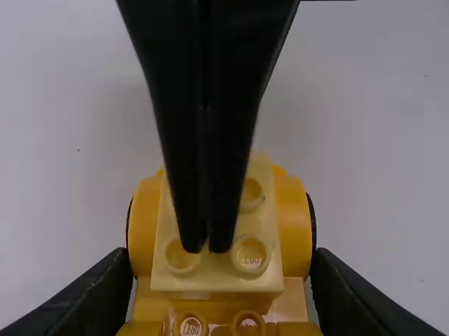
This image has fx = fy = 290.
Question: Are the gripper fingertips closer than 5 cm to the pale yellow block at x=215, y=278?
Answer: yes

